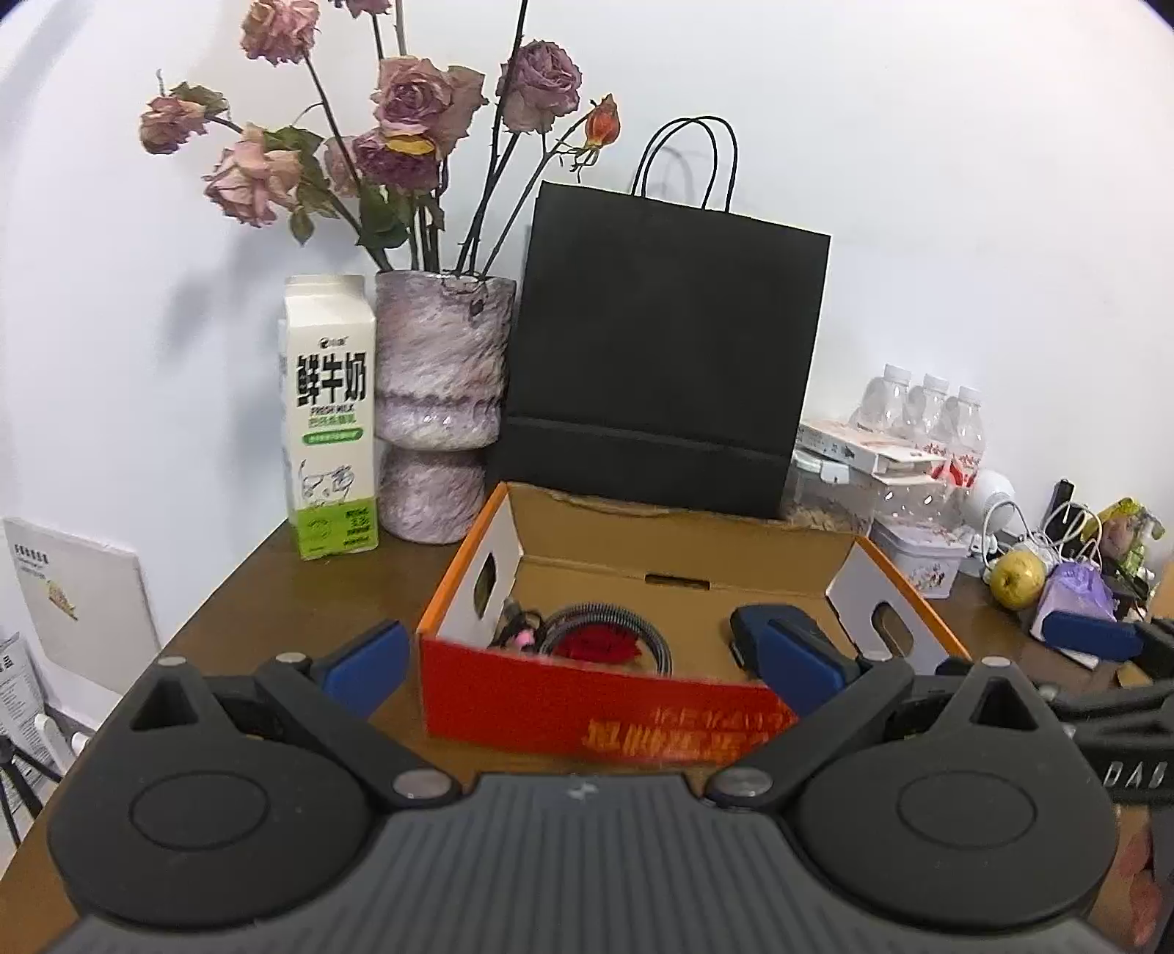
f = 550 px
(1) If a spotlight crossed the photo starting at the left edge, would it light the milk carton at x=328, y=329 before or after lighting the centre?
Solution: before
(2) To slide the milk carton at x=328, y=329 away from the centre of the photo, which side of it should you push on, right or left?
Solution: right
